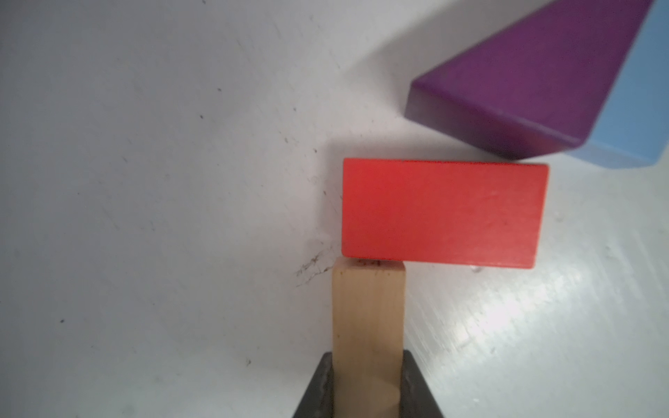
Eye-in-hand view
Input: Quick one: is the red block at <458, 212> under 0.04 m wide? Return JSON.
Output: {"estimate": true}
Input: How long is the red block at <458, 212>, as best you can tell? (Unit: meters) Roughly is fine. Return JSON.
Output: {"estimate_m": 0.05}
